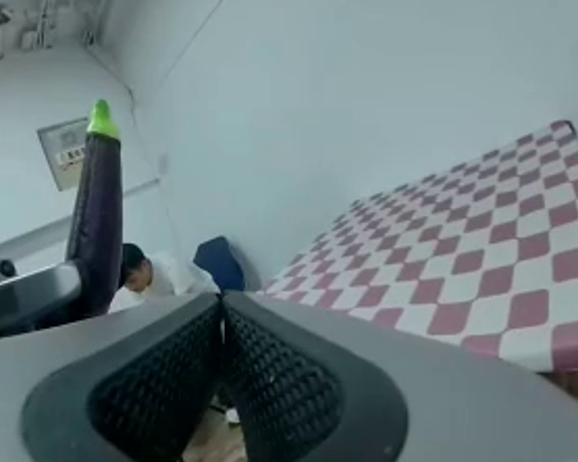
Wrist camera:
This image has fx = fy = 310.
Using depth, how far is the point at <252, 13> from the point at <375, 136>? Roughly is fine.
0.9 m.
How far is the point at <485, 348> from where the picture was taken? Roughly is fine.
0.5 m.
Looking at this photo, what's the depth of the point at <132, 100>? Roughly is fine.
2.5 m.
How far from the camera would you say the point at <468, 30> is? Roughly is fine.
1.0 m.
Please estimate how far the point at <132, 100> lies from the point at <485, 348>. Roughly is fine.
3.0 m.
